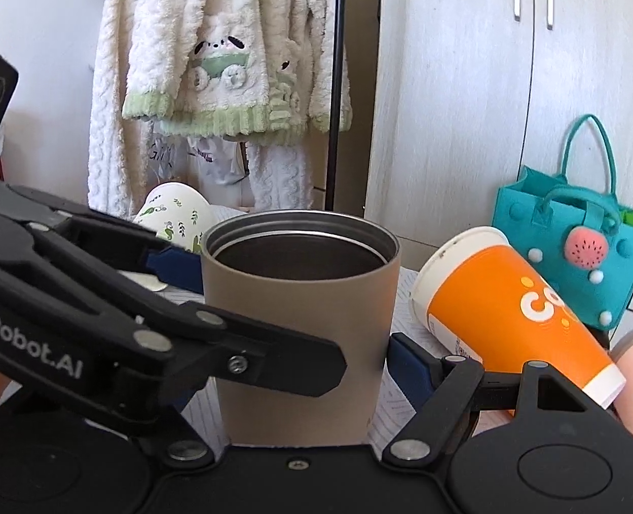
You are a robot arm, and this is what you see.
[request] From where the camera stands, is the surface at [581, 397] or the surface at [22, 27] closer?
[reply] The surface at [581, 397], by the look of it.
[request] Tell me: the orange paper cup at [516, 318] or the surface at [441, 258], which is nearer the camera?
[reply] The orange paper cup at [516, 318], by the look of it.
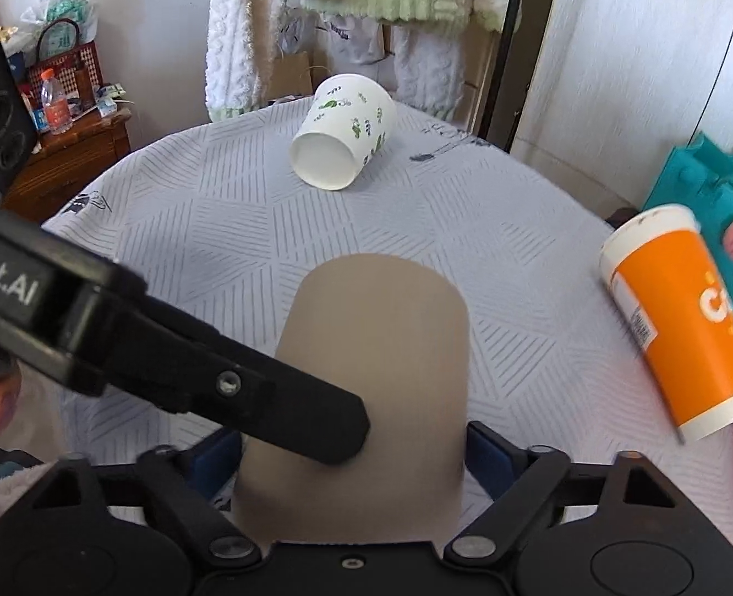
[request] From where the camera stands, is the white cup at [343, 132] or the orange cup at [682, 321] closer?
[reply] The orange cup, by the look of it.
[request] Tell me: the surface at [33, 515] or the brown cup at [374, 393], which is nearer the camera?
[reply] The surface at [33, 515], by the look of it.
